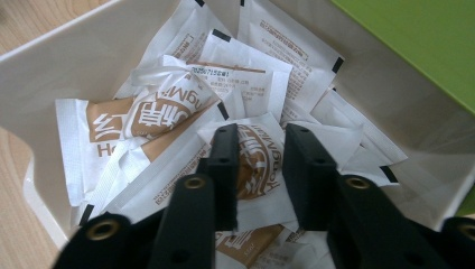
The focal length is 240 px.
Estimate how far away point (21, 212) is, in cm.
16.3
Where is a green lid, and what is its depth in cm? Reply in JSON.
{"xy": [425, 28], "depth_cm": 8.5}
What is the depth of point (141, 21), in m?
0.108
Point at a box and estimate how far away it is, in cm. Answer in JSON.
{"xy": [74, 64], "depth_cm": 10.2}
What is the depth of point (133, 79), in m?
0.120
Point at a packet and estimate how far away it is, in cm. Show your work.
Position in the image: (271, 31)
Endpoints: (240, 19), (327, 86)
Size in pixels = √((327 - 240)² + (86 - 19)²) = 110 px
Physical size ≈ 6.5 cm
Distance = focal length · physical size / size in pixels = 240 · 6.5 / 110 = 14.2 cm
